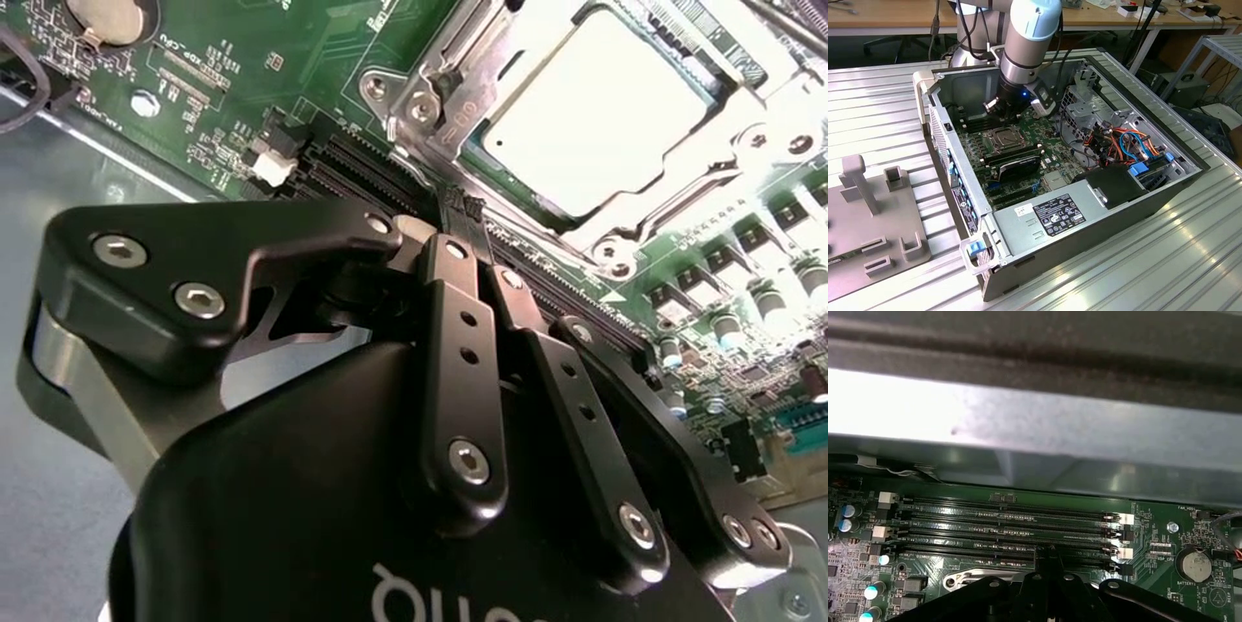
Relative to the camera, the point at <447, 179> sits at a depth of 0.154 m.
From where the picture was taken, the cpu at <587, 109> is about 0.125 m away.
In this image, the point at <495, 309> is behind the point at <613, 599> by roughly 0.050 m.
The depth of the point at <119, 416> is 0.070 m.
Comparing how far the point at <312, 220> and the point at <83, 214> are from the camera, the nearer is the point at <83, 214>.
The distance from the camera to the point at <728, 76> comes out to 0.119 m.
